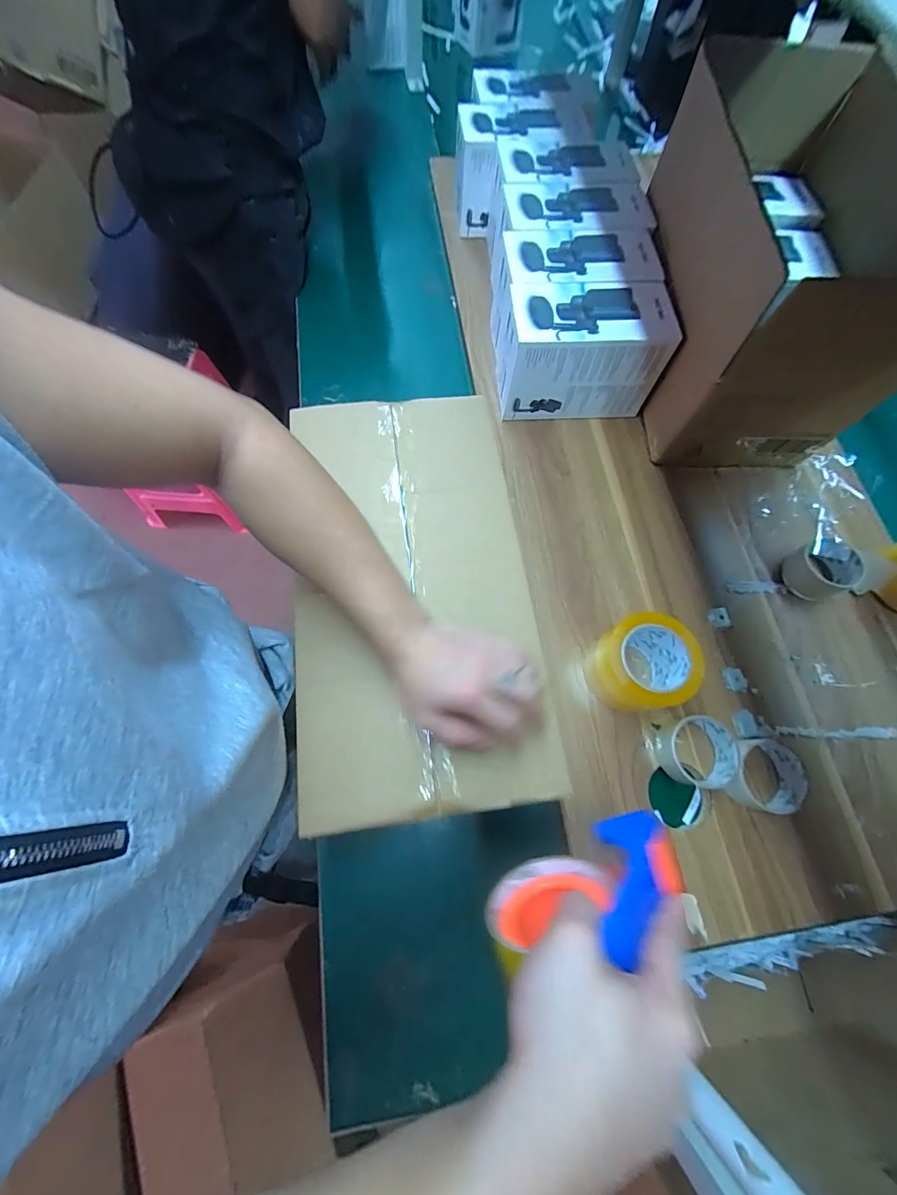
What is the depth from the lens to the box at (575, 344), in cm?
66.7
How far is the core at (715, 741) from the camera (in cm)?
53.2
